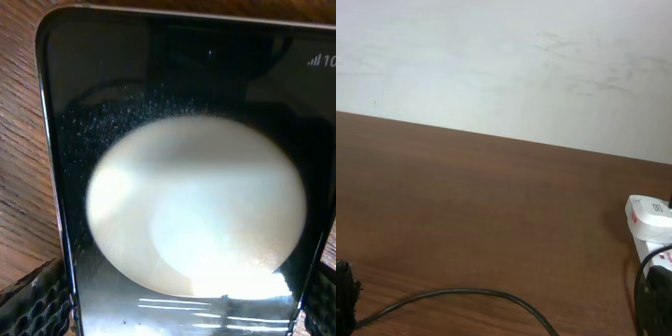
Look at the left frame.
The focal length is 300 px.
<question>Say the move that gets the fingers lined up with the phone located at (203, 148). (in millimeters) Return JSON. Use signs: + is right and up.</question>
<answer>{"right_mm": 3, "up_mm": 46}</answer>
